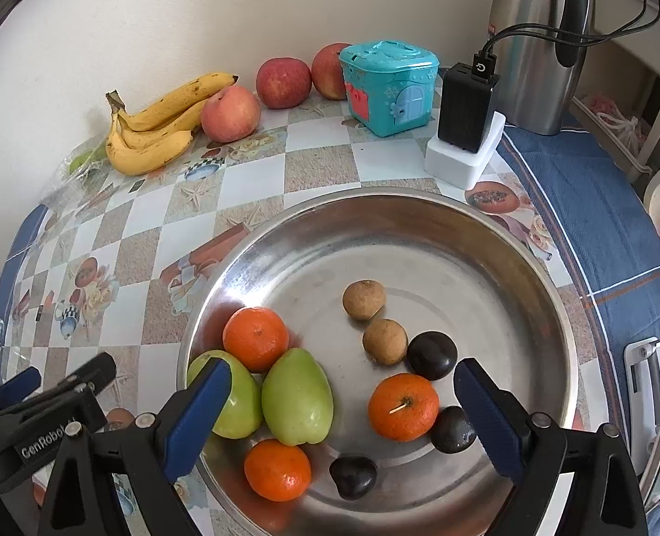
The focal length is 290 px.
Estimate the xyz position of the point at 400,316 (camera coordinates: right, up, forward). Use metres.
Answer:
(0.045, -0.031, 0.176)

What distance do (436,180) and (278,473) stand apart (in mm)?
246

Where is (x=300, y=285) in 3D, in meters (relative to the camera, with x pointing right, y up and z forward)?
(-0.020, -0.012, 0.196)

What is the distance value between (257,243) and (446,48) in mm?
424

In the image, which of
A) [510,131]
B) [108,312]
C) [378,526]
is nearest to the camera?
[378,526]

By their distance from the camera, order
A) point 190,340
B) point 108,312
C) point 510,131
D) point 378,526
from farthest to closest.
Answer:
point 510,131 > point 108,312 > point 190,340 > point 378,526

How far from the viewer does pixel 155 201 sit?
277 mm

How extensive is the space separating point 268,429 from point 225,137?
297 millimetres

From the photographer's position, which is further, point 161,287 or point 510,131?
point 510,131

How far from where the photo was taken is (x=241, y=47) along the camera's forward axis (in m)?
0.31

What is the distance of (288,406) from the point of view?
0.416 feet

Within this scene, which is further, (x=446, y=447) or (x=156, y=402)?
(x=156, y=402)

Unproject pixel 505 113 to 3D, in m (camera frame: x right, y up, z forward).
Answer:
(0.213, 0.195, 0.264)

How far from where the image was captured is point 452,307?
6.78 inches

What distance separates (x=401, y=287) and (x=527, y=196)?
15.4 centimetres

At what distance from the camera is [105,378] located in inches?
4.80

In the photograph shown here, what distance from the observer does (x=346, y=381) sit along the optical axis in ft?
0.53

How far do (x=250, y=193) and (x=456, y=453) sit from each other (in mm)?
261

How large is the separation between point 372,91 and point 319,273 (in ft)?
0.56

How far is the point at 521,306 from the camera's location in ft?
0.49

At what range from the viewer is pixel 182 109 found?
0.31 meters

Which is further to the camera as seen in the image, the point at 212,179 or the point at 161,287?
the point at 212,179

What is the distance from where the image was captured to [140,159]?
29.5 centimetres
